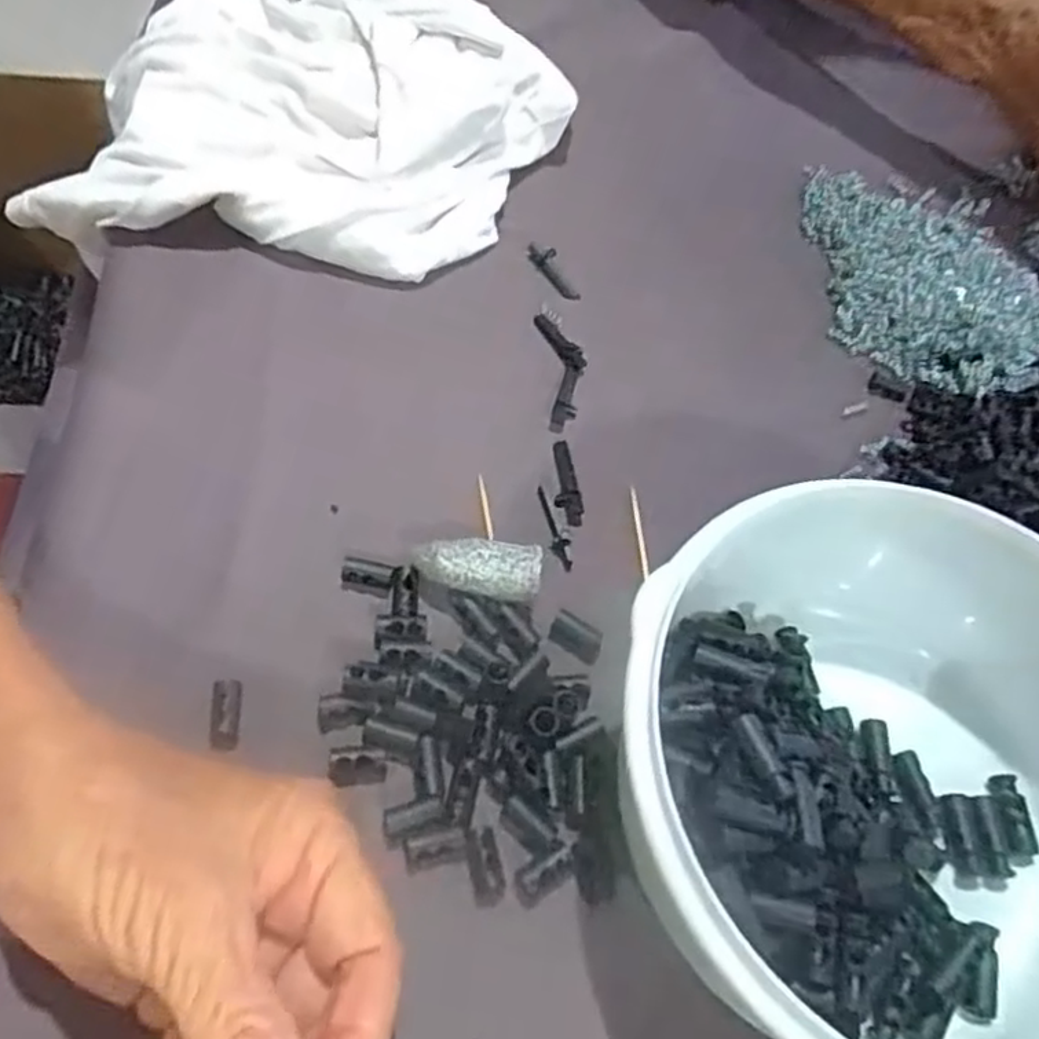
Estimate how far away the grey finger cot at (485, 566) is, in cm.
31.7
